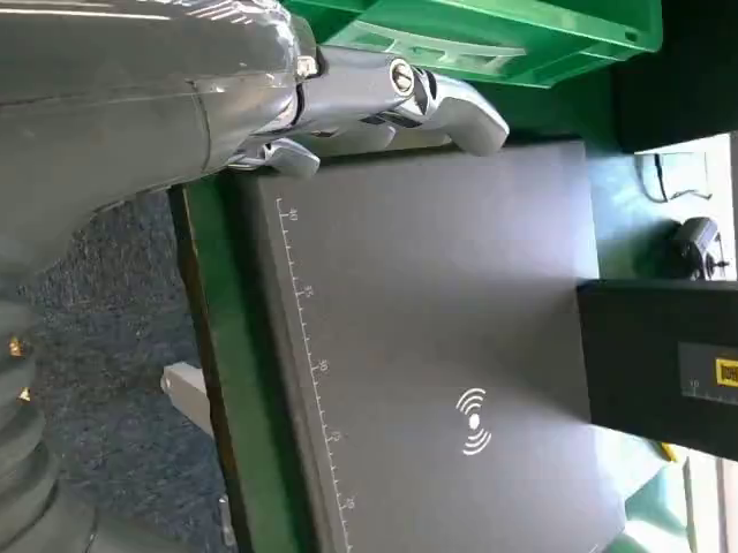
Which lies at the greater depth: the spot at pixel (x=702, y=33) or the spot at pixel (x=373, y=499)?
The spot at pixel (x=702, y=33) sits farther back.
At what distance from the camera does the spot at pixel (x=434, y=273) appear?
It's 38.4 centimeters away.
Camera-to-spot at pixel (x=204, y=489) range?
102.4 centimeters or so.
